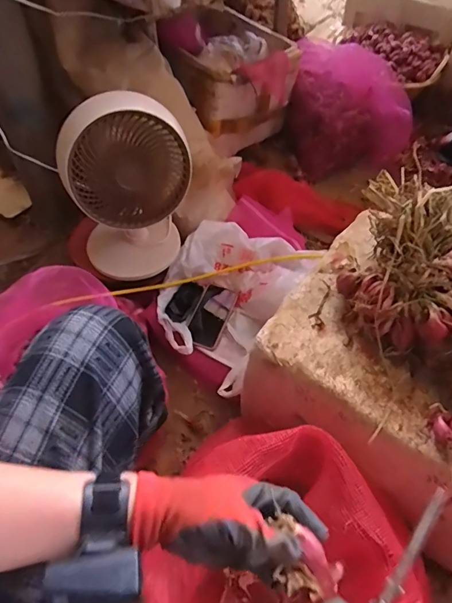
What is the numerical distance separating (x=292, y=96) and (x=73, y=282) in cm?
107.1

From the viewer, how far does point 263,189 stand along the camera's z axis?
1.14 m

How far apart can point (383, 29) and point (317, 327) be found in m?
1.65

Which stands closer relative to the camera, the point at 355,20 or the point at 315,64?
the point at 315,64

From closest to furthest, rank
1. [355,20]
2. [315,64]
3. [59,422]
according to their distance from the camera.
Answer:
1. [59,422]
2. [315,64]
3. [355,20]

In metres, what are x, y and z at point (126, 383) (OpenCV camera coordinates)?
(-0.112, 0.093, 0.473)

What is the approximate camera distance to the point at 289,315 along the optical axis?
2.137ft

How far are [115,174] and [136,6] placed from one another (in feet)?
1.56

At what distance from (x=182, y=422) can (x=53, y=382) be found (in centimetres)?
47.2

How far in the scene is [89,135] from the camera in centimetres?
71.7

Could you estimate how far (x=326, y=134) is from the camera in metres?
1.39

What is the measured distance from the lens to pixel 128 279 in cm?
95.4

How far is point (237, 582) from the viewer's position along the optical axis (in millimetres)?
608

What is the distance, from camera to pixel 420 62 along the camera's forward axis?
1.59 m

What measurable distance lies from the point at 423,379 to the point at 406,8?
1819mm

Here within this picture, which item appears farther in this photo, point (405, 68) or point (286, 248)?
point (405, 68)

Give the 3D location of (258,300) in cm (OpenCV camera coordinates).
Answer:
(7.2, -0.3, 93.6)

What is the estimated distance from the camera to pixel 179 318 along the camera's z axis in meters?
0.95

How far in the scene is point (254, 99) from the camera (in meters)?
1.27

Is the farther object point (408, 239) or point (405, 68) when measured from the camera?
point (405, 68)

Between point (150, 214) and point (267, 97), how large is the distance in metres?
0.71

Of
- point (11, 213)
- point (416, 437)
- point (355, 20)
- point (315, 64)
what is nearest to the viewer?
point (416, 437)

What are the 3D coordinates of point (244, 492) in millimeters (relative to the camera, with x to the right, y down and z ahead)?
(17, 173, 380)
